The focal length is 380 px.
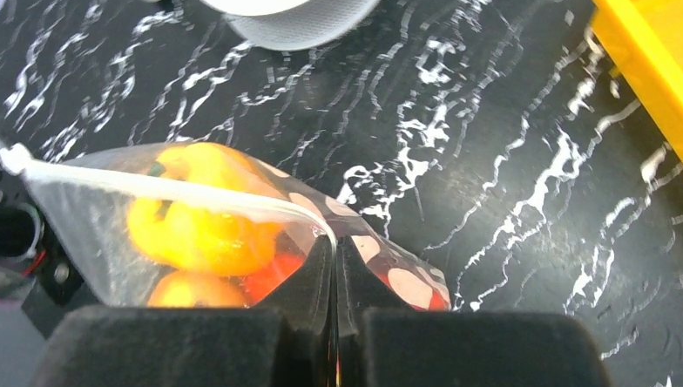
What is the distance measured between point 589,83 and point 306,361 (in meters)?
0.337

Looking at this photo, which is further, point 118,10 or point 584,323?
point 118,10

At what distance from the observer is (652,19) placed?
28.7 cm

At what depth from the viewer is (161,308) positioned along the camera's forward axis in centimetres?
3.4

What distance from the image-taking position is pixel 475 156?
316 mm

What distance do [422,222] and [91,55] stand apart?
0.447 metres

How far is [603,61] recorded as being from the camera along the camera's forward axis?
295mm

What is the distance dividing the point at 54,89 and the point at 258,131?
1.002 ft

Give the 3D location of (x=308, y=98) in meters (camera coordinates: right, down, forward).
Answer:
(-0.032, -0.093, 0.367)

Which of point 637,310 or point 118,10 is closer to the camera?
point 637,310

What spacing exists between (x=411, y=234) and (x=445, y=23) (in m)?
0.189

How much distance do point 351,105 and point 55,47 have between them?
0.415m

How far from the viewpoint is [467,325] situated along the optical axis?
0.033 metres

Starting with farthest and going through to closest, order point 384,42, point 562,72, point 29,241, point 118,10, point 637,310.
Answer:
point 118,10 > point 29,241 > point 384,42 > point 562,72 > point 637,310

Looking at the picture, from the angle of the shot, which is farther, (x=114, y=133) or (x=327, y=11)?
(x=114, y=133)

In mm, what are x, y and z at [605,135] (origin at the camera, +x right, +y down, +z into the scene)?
(204, -45, 289)

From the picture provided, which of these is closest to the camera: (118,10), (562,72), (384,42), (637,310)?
(637,310)

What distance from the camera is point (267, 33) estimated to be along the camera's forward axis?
15.14 inches

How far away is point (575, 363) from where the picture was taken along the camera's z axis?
1.23 inches

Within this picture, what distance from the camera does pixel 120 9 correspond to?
45.4 centimetres

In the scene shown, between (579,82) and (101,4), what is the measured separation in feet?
1.764

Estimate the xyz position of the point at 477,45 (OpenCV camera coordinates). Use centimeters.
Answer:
(11.8, -12.7, 32.5)

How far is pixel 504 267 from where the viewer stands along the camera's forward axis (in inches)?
11.78
